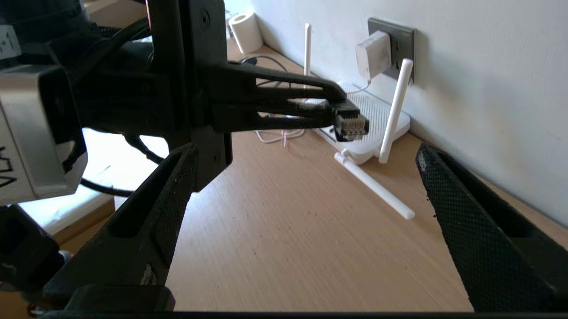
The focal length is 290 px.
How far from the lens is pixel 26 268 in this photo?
0.445 metres

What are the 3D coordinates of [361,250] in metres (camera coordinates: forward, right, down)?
(0.388, 0.106, 0.123)

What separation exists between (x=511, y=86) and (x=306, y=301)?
1.128ft

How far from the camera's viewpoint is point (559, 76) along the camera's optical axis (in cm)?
25.5

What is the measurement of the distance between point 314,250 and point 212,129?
287 millimetres

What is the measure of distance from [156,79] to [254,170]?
0.406 meters

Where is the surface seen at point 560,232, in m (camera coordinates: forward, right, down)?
(0.333, 0.329, 0.087)

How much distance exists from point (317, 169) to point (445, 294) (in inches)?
10.21

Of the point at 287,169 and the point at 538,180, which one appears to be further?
the point at 287,169

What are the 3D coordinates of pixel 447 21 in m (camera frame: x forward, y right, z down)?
(0.321, 0.187, -0.158)

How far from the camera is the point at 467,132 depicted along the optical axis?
1.282ft

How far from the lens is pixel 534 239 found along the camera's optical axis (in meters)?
0.071

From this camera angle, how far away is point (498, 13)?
0.269 metres

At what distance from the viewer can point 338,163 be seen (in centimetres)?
49.9

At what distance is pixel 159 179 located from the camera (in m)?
0.094

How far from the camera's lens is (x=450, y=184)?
0.095 metres

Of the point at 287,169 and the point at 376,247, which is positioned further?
the point at 287,169

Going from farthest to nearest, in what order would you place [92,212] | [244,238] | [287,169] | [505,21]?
[92,212]
[287,169]
[244,238]
[505,21]

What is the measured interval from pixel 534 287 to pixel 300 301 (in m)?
0.345

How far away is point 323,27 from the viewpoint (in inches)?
22.23

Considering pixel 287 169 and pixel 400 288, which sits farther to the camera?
pixel 287 169

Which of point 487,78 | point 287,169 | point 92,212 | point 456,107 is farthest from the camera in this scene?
point 92,212

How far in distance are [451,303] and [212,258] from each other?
0.330 metres
